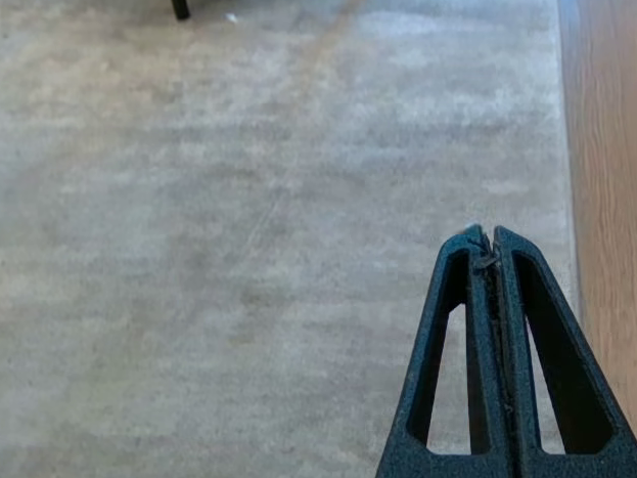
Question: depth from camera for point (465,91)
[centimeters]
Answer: The range from the camera to point (465,91) is 116.5 cm.

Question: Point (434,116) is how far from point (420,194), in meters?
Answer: Going straight from point (420,194) to point (434,116) covers 0.186 m.

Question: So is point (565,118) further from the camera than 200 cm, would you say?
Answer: no

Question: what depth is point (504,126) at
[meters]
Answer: Along the camera's viewing axis, point (504,126) is 1.093 m out.

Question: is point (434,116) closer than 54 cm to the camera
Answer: no

